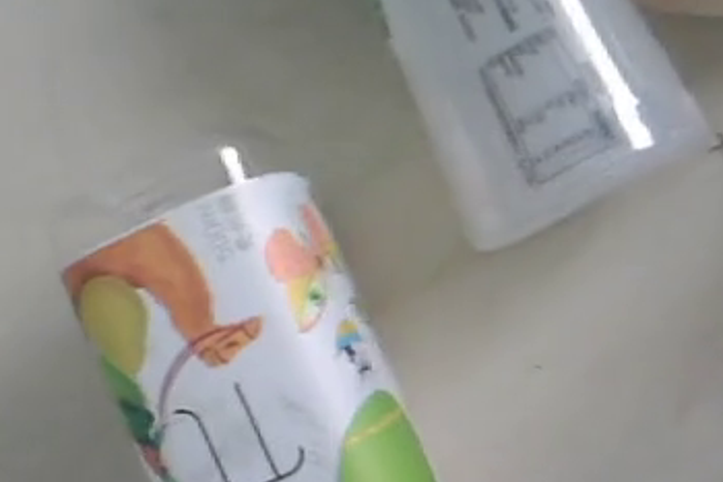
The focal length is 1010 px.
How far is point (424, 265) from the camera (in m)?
0.293
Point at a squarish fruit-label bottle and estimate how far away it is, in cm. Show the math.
Position in the image: (240, 427)
Edges: (144, 459), (383, 352)
Size in the image = sqrt((383 - 144)^2 + (459 - 352)^2) = 262 px
True size: about 6.2 cm
Depth = focal length * true size / size in the image = 1010 * 6.2 / 262 = 23.9 cm
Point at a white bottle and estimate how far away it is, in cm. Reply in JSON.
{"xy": [509, 32], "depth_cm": 22.9}
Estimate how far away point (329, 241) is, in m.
0.261
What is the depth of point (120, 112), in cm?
29.9
